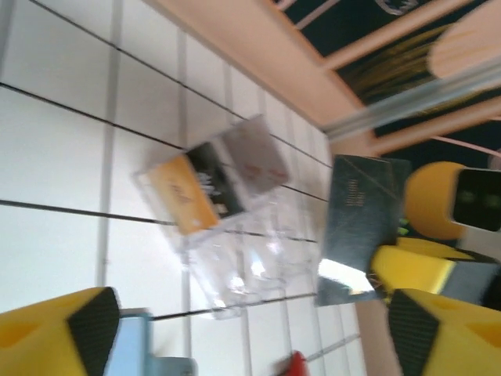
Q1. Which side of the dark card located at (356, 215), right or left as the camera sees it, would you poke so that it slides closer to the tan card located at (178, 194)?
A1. right

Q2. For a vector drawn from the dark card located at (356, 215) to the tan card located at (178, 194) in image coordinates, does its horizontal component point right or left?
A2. left

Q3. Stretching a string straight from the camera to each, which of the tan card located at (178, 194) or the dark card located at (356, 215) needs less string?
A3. the dark card

